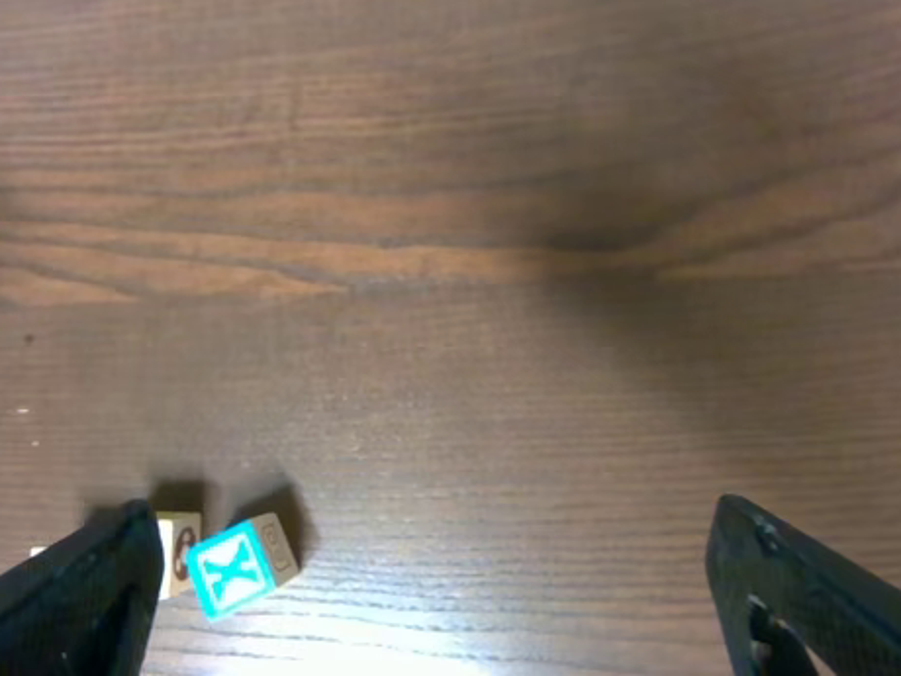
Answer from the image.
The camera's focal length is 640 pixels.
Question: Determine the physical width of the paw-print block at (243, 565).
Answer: Approx. 3.8 centimetres.

